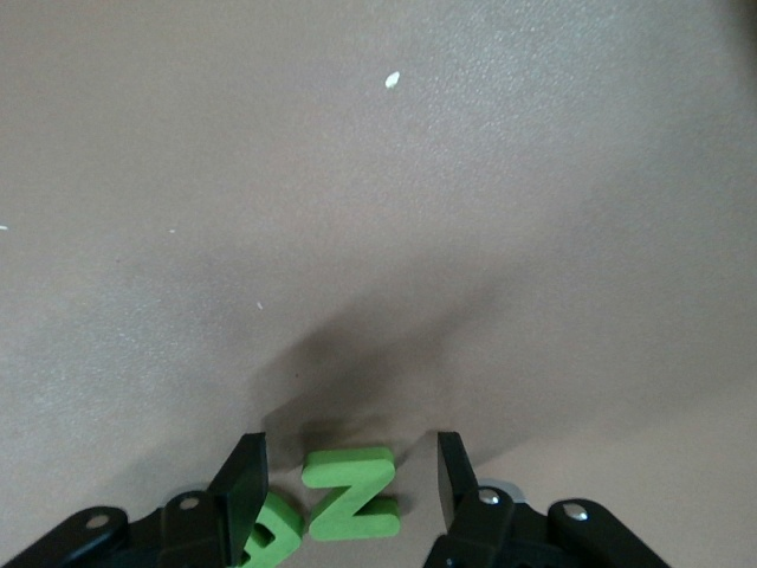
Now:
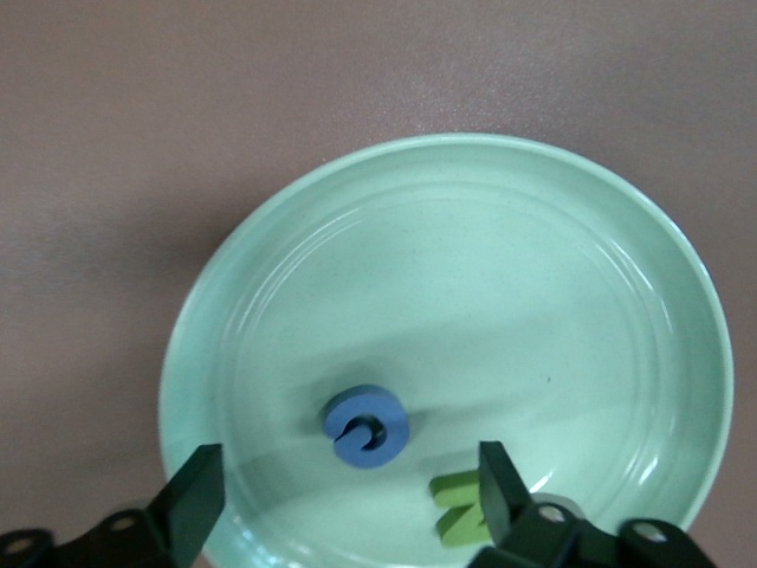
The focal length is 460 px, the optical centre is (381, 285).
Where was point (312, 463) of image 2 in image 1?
out of view
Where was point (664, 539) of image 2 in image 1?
on the gripper
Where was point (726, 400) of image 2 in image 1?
out of view
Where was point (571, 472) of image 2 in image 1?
out of view
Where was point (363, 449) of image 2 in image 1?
out of view
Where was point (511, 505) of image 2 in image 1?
on the gripper
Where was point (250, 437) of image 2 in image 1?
out of view
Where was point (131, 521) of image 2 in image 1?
on the gripper
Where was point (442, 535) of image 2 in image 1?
out of view
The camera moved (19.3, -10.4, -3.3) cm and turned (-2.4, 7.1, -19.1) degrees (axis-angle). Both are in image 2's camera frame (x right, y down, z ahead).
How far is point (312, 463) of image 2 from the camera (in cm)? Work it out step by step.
In image 1: out of view, so can't triangulate
Depth ~ 18.2 cm
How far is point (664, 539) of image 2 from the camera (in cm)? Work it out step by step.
In image 1: it moves with the camera, so can't triangulate
Depth ~ 9.3 cm
